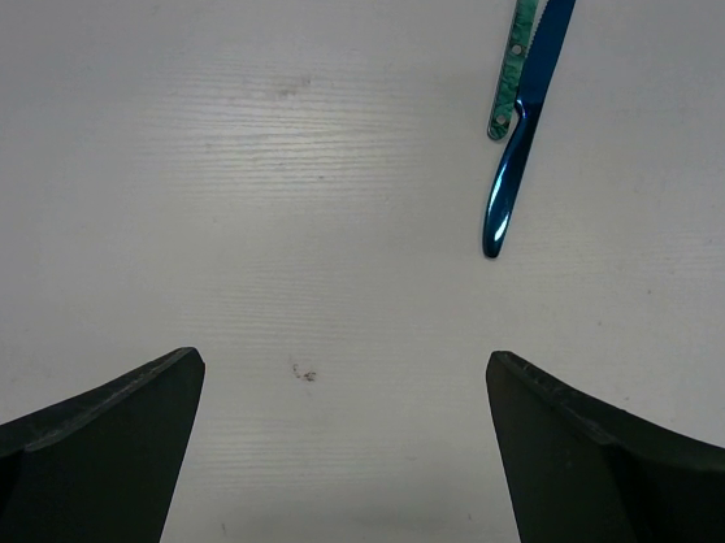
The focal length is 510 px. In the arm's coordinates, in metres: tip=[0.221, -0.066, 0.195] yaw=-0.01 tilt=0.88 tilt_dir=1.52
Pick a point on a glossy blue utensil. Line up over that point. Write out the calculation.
Glossy blue utensil: at (538, 70)
Going straight down, the gripper lands at: (341, 329)
Offset right in the image ≈ 0.125 m
Offset up in the image ≈ 0.167 m
Image right, in the arm's axes = (cos(yaw), sin(yaw)) = (cos(-0.01), sin(-0.01)) = (1.000, -0.010)
Image up, in the arm's axes = (-sin(yaw), cos(yaw)) = (0.010, 1.000)
Move = offset right × image right + offset up × image up = 0.125 × (1.000, -0.010) + 0.167 × (0.010, 1.000) = (0.127, 0.166) m
Target = tip + move = (0.221, -0.066) + (0.127, 0.166) = (0.348, 0.100) m
Length of the move = √(0.127² + 0.166²) = 0.209 m
Lined up already (within 0.02 m)? 0.209 ≥ 0.02, so no
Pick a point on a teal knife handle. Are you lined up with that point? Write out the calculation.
Teal knife handle: at (512, 165)
Going straight down, the gripper lands at: (341, 329)
Offset right in the image ≈ 0.110 m
Offset up in the image ≈ 0.106 m
Image right, in the arm's axes = (cos(yaw), sin(yaw)) = (cos(-0.01), sin(-0.01)) = (1.000, -0.010)
Image up, in the arm's axes = (-sin(yaw), cos(yaw)) = (0.010, 1.000)
Move = offset right × image right + offset up × image up = 0.110 × (1.000, -0.010) + 0.106 × (0.010, 1.000) = (0.111, 0.105) m
Target = tip + move = (0.221, -0.066) + (0.111, 0.105) = (0.332, 0.039) m
Length of the move = √(0.111² + 0.105²) = 0.153 m
Lined up (within 0.02 m)? 0.153 ≥ 0.02, so no
